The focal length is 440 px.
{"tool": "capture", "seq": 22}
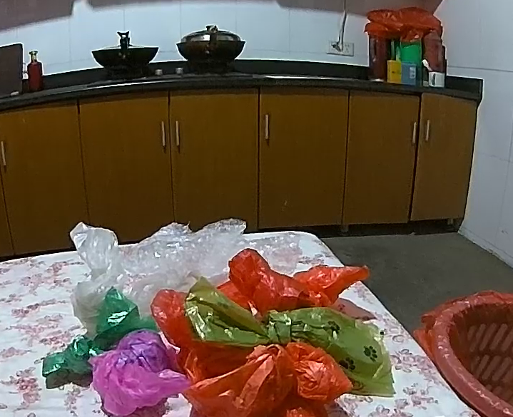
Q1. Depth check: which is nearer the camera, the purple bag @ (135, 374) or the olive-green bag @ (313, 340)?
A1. The purple bag.

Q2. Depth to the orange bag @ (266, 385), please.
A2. 294 mm.

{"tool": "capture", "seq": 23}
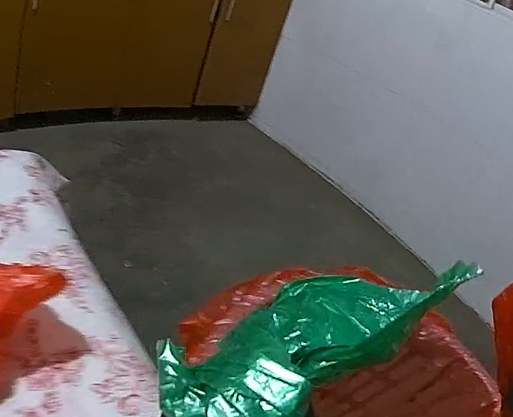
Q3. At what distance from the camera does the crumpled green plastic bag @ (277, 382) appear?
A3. 97 mm.

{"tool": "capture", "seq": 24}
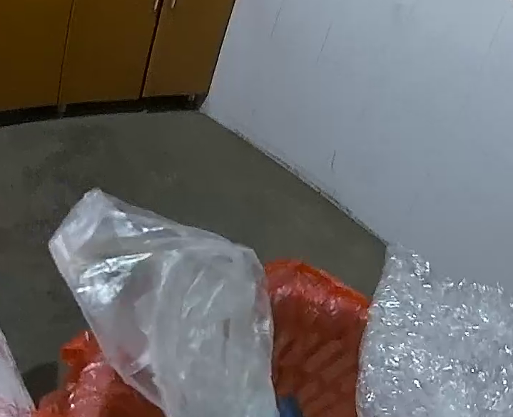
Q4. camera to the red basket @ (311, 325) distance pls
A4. 325 mm.

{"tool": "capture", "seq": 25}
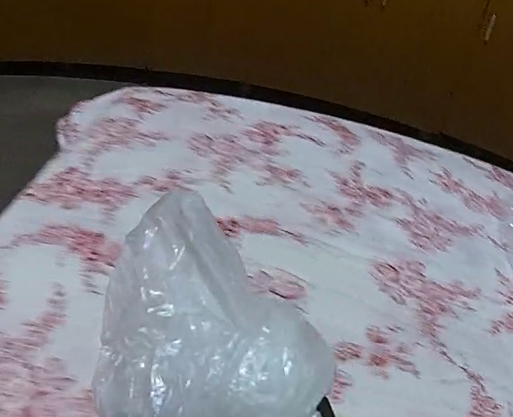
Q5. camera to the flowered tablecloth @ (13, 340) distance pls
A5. 160 mm.

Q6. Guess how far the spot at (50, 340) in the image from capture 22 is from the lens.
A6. 427 mm.

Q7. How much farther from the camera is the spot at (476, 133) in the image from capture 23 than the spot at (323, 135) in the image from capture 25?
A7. 1015 mm.

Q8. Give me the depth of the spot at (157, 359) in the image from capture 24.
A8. 84 mm.

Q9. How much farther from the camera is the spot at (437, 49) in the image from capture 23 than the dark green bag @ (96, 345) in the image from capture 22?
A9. 1064 mm.

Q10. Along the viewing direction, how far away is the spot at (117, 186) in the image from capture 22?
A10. 1812 mm.

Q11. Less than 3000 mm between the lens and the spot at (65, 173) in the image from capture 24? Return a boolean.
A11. True

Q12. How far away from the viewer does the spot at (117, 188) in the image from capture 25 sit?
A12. 254 mm.

